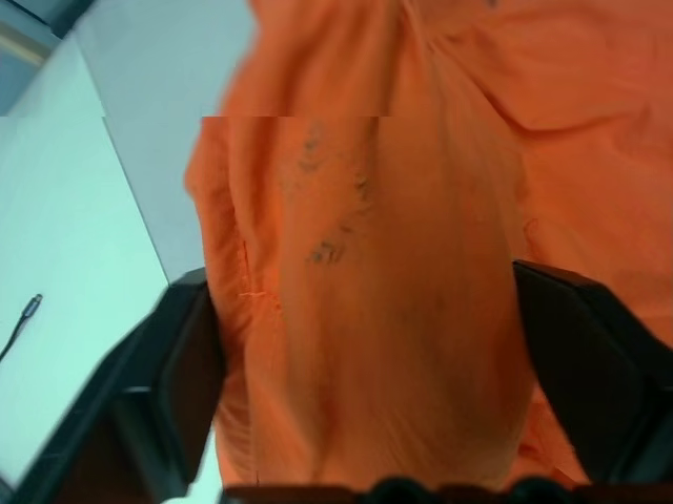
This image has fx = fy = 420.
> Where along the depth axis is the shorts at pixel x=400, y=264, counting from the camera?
around 8.1 centimeters
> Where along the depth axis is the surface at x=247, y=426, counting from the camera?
around 8.9 centimeters
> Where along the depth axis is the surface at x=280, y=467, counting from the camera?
around 8.2 centimeters
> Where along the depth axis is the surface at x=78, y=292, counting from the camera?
around 42.5 centimeters
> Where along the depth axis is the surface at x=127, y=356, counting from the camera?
around 6.7 centimeters
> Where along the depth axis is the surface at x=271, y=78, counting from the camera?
around 9.7 centimeters
